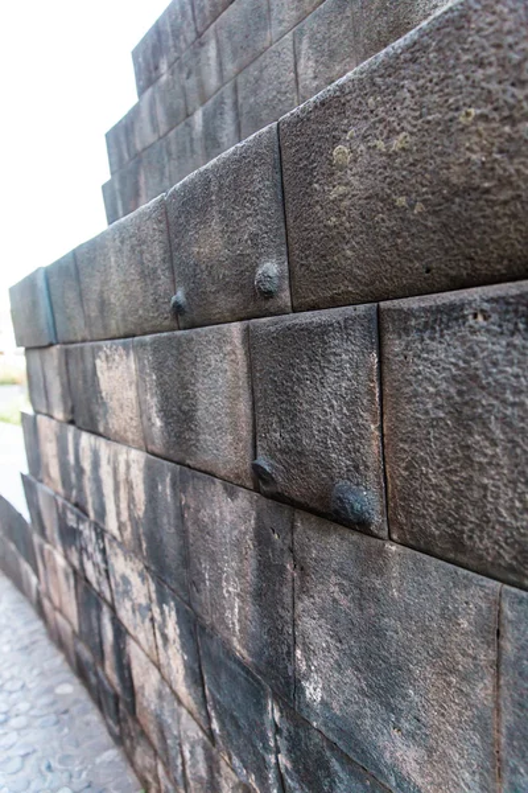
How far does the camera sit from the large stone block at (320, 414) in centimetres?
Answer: Approximately 90.3 cm
